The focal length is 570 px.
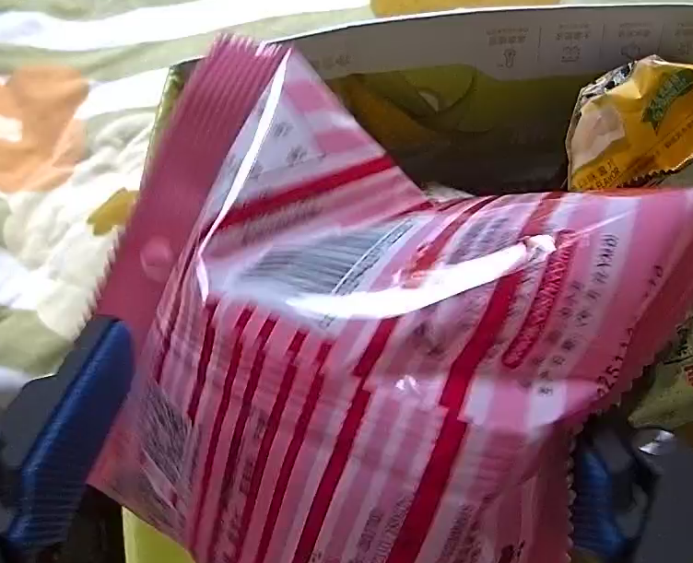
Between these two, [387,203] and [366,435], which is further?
[387,203]

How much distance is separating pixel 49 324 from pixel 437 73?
0.453 metres

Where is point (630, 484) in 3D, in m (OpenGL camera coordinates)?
(0.044, -0.034, -0.078)

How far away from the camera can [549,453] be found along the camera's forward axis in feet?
0.275

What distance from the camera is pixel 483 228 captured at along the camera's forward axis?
0.322ft

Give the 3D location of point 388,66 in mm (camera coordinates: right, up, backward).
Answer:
(21, 102, -258)

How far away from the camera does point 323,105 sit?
0.120 meters

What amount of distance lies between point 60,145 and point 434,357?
672mm

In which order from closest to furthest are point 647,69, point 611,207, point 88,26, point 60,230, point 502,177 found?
point 611,207
point 647,69
point 502,177
point 60,230
point 88,26

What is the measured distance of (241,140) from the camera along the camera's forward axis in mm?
115

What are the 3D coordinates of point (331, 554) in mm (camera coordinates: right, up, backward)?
(-2, -47, -90)

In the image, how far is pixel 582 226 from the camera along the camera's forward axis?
3.57 inches

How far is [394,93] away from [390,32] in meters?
0.035

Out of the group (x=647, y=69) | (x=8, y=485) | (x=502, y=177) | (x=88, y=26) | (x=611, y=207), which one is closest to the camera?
(x=8, y=485)

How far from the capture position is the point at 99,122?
0.641 meters

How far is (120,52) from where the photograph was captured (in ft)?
2.296

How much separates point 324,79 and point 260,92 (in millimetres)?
155

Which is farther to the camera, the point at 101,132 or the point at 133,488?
the point at 101,132

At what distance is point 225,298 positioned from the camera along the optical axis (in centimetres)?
10.4

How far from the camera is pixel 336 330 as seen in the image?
93mm

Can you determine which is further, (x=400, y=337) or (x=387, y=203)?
(x=387, y=203)

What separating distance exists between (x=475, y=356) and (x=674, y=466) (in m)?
0.038

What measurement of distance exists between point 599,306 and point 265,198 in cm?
6.7
